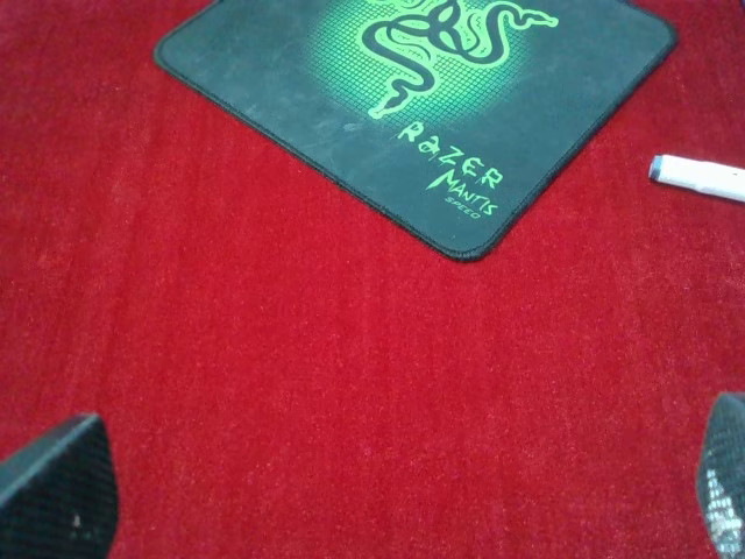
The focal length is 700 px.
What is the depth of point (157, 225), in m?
0.414
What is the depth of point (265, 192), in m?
0.426
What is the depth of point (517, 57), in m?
0.477
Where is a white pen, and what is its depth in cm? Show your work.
Location: (715, 179)
Edge pixels: (696, 190), (702, 162)
Size in pixels = √((702 - 696)² + (190 - 162)²) = 29 px
Real size ≈ 1.7 cm
Distance = focal length × real size / size in pixels = 700 × 1.7 / 29 = 41.0 cm
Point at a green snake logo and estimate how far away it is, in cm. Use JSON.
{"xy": [408, 41], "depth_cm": 48.5}
